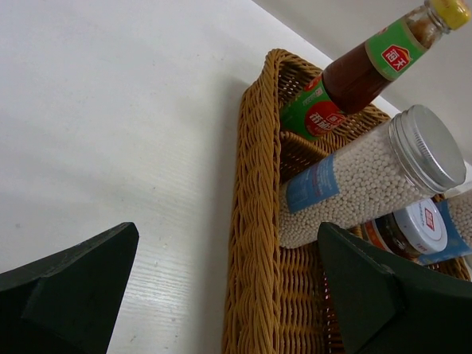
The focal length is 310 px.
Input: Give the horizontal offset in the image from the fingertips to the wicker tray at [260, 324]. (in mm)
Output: Right by 19 mm.
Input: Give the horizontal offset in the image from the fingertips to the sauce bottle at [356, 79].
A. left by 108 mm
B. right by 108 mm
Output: B.
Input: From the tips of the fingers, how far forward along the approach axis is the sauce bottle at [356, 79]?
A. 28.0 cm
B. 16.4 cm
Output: B.
